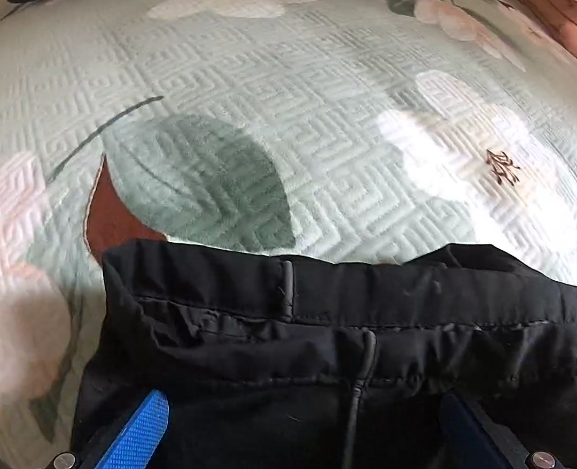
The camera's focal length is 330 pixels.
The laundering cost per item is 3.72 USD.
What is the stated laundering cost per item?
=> 3.72 USD per item
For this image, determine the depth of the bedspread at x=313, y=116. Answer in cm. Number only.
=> 20.8
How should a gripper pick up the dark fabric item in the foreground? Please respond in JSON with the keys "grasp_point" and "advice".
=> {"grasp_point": "the stitched upper edge", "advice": "Pinch the folded cloth gently, avoid catching the cover beneath, and lift slowly."}
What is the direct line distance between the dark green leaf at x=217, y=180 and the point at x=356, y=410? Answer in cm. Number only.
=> 13.4
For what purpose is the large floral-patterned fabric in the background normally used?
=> It is normally used to cover a bed.
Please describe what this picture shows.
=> The picture shows a black fabric item with stitched seams lying on a pale, quilted cover decorated with flowers and leaves, with the tips of a gripper visible at the lower edge.
